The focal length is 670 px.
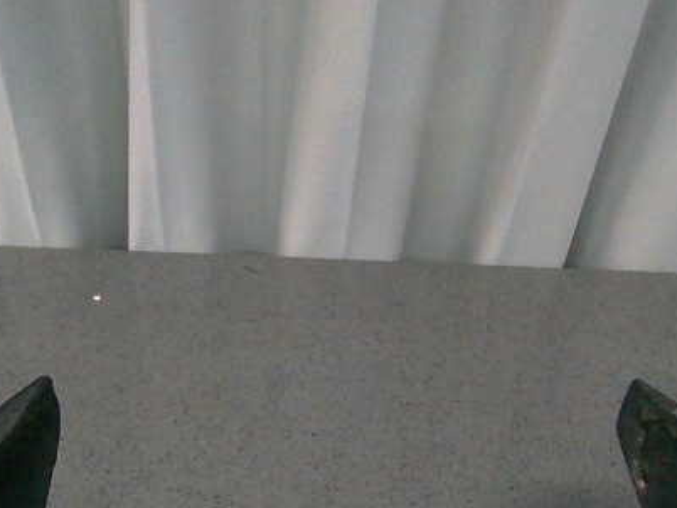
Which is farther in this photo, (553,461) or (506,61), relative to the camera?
(506,61)

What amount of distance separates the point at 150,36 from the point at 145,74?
0.03 metres

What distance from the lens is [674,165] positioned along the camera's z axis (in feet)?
2.09

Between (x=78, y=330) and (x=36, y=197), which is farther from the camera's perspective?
(x=36, y=197)

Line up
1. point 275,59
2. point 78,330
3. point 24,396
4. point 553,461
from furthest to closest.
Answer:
point 275,59, point 78,330, point 553,461, point 24,396

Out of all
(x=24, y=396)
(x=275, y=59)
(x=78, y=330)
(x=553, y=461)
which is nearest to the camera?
(x=24, y=396)

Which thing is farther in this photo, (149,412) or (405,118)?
(405,118)

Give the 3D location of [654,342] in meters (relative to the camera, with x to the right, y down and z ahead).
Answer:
(0.264, 0.075, 0.591)

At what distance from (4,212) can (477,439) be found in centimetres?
47.2

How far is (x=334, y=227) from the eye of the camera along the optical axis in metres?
0.65

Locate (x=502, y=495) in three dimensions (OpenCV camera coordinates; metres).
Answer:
(0.103, 0.152, 0.432)

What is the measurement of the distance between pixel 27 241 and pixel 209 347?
24.2 centimetres

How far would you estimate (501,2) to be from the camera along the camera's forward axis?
57.0cm

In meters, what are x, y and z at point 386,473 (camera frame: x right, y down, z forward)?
(0.030, 0.142, 0.437)

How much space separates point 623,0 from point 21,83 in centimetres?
49.5

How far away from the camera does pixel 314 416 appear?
1.561 feet

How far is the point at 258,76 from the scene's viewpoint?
59.0cm

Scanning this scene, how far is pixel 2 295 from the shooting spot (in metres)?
0.57

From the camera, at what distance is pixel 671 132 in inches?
24.51

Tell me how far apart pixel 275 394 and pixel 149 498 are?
0.405 ft

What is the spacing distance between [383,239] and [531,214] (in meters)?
0.14

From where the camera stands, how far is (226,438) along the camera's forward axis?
1.476 feet

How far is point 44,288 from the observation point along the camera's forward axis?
585 millimetres
